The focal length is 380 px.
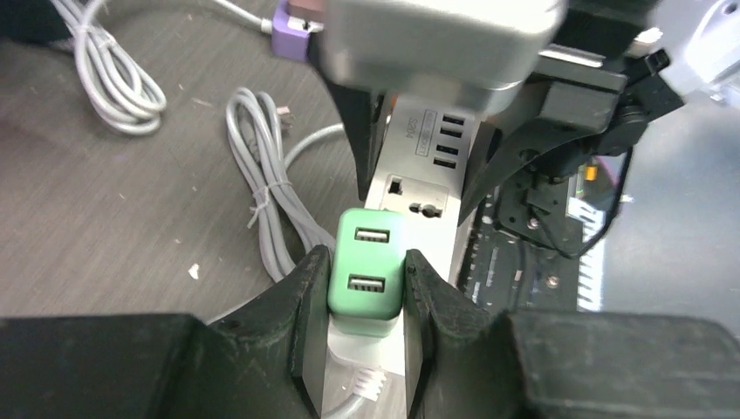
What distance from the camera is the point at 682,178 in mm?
437

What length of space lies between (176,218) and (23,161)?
0.383 ft

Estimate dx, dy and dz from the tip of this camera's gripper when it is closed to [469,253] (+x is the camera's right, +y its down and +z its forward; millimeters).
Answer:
(90, 19, 185)

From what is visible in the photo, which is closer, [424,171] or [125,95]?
[424,171]

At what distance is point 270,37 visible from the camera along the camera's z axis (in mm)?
380

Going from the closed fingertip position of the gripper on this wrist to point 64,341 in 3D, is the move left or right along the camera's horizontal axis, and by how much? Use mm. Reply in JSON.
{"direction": "left", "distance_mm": 25}

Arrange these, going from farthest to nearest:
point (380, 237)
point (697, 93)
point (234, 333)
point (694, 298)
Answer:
point (697, 93) > point (694, 298) > point (380, 237) > point (234, 333)

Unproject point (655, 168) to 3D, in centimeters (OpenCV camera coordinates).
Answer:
(33.3, -5.1, 43.4)

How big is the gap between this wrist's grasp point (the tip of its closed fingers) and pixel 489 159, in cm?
7.3

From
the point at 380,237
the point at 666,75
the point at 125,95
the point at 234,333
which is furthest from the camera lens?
the point at 125,95

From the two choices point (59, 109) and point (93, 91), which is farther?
point (59, 109)

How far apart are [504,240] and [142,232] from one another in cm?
30.1

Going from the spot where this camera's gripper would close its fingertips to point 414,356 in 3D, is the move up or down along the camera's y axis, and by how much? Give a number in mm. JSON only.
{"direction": "down", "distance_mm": 18}

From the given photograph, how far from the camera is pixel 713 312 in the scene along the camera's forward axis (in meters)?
0.36

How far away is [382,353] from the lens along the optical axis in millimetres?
177

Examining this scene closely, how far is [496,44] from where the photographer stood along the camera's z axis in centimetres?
6.4

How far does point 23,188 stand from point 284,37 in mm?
239

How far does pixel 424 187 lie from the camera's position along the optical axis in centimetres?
20.1

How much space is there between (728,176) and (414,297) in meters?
0.56

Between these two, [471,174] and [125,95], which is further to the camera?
[125,95]

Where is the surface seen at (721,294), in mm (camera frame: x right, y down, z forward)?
(355, 83, 377)

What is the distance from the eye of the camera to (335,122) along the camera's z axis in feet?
1.17

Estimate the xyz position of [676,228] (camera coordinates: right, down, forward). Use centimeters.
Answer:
(33.0, 1.7, 40.1)

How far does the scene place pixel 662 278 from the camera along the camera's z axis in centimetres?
36.9

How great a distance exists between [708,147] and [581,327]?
606mm

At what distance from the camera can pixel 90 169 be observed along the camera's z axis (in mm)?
285

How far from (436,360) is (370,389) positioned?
0.450 feet
